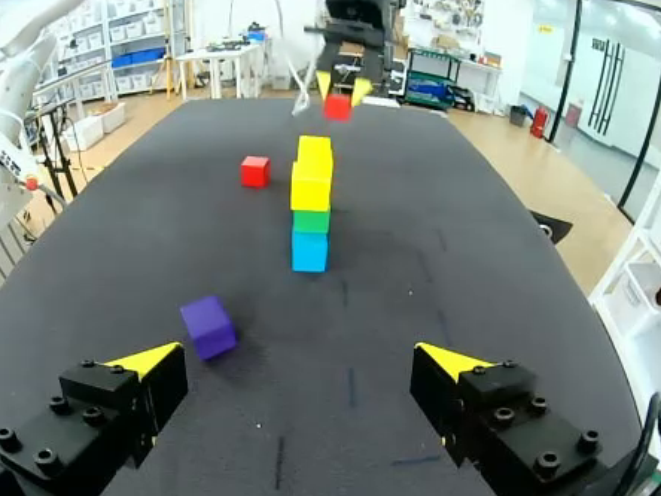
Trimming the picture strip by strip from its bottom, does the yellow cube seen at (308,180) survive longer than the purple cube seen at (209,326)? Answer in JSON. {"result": "yes"}
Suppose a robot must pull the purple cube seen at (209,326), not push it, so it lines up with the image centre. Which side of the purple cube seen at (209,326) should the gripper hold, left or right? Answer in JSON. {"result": "right"}
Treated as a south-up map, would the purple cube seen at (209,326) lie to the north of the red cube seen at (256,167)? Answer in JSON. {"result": "yes"}
